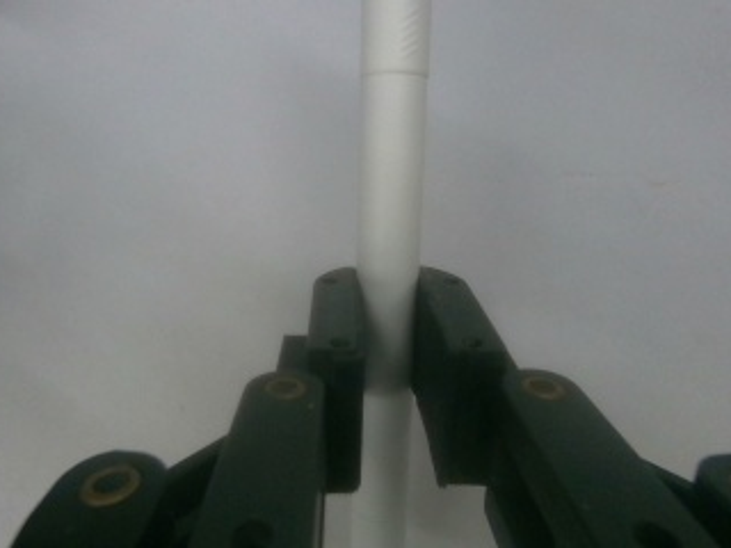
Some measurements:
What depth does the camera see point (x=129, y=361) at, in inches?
6.1
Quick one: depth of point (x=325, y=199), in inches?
5.7
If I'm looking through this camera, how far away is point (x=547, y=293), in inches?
5.3
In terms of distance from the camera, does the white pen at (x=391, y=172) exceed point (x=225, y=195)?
no
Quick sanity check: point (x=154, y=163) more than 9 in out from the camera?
no
